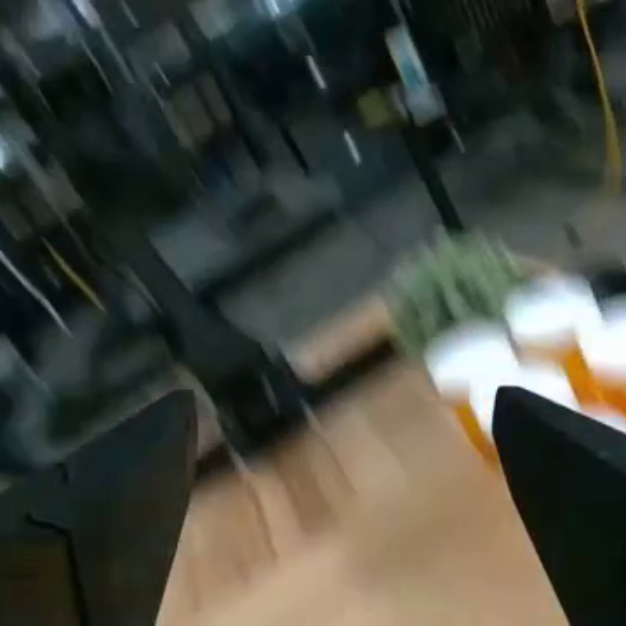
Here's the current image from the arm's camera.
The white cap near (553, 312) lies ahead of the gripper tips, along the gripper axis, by 8 inches.
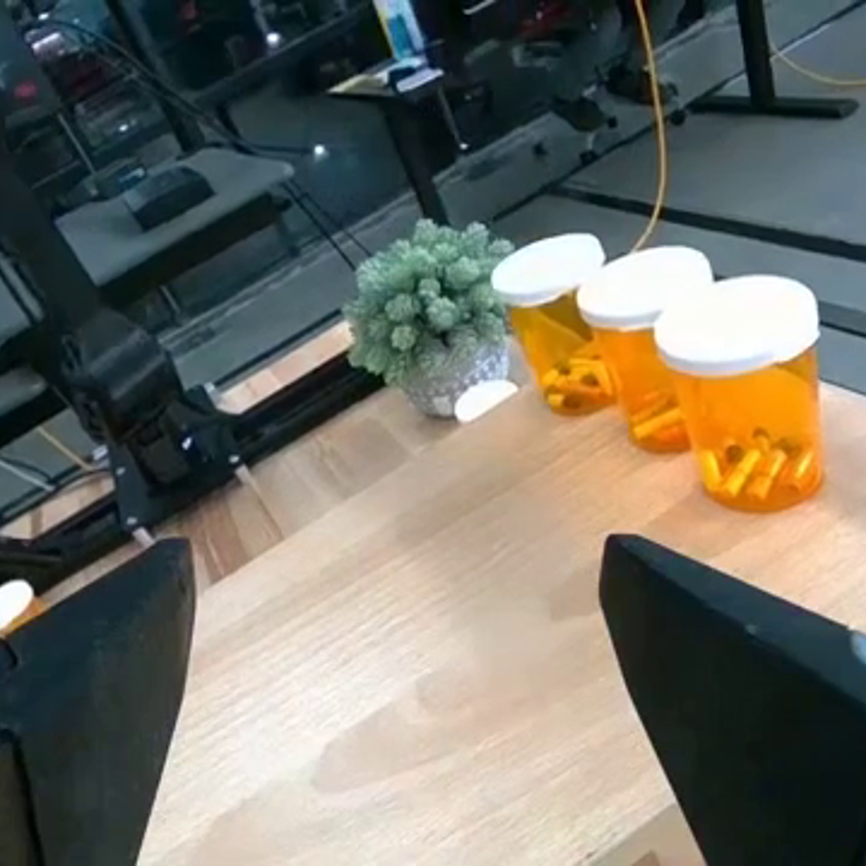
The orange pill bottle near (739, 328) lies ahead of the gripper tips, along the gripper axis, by 5 inches.
